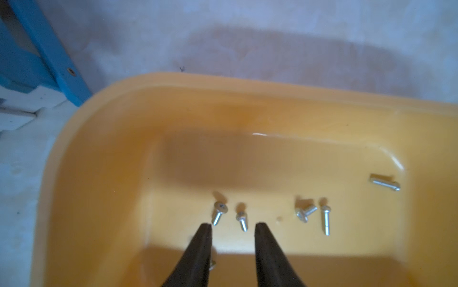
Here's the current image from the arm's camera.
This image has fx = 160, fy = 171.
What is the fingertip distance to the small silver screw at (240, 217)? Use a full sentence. Right now, the small silver screw at (240, 217) is 3.4 cm from the gripper tips.
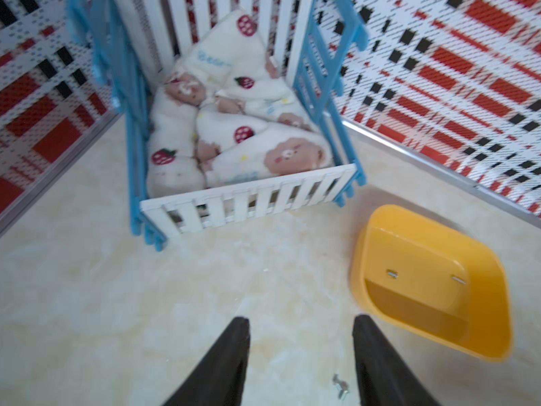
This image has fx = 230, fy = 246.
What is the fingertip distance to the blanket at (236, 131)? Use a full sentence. Right now, the blanket at (236, 131) is 30.3 cm from the gripper tips.
